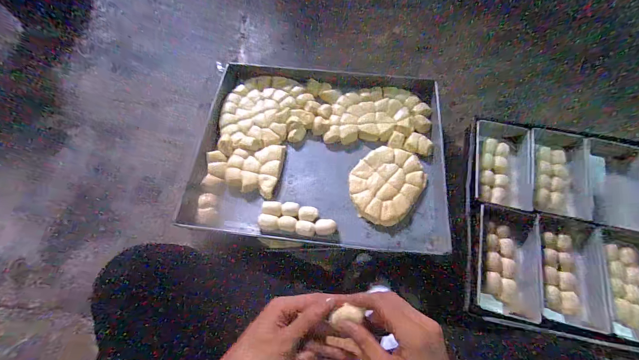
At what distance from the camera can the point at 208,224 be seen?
1.926 ft

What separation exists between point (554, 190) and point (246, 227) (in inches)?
26.68

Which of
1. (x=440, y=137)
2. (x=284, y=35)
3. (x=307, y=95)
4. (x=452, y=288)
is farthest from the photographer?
(x=284, y=35)

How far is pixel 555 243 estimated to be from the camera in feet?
1.960

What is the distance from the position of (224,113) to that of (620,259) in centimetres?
89.3

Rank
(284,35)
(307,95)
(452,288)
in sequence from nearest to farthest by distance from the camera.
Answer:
(452,288) → (307,95) → (284,35)

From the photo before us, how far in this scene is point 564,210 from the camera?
2.053 feet

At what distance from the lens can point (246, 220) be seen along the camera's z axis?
603mm

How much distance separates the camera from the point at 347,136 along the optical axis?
0.648m

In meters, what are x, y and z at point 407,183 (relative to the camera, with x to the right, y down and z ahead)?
(0.185, 0.008, 0.597)

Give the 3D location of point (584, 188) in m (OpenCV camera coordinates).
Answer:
(0.575, 0.019, 0.618)

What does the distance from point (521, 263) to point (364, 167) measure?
379 mm

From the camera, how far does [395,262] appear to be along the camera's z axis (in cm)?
57.2

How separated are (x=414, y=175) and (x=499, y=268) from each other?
24.9 centimetres

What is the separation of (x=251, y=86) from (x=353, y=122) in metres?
0.266

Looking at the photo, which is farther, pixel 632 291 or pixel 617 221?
pixel 617 221

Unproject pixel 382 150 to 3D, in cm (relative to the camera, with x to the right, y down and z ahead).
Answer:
(14.2, -6.6, 64.0)

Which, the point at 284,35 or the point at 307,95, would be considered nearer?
the point at 307,95

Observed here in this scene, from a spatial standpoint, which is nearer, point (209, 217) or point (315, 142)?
point (209, 217)

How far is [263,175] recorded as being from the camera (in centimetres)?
61.3

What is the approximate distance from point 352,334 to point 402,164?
395 millimetres

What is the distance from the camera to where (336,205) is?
613 mm

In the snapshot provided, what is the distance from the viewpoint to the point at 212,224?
590 millimetres
